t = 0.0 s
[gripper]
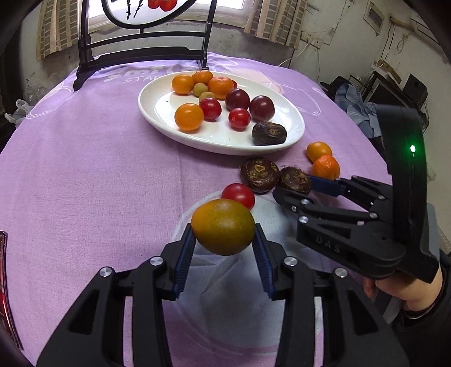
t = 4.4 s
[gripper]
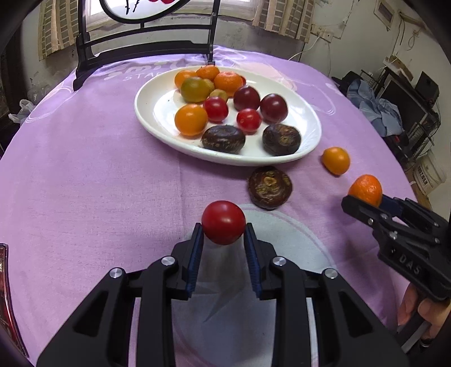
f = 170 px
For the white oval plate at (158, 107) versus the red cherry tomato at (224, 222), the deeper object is the white oval plate.
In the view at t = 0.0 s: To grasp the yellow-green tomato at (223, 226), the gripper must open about 0.037 m.
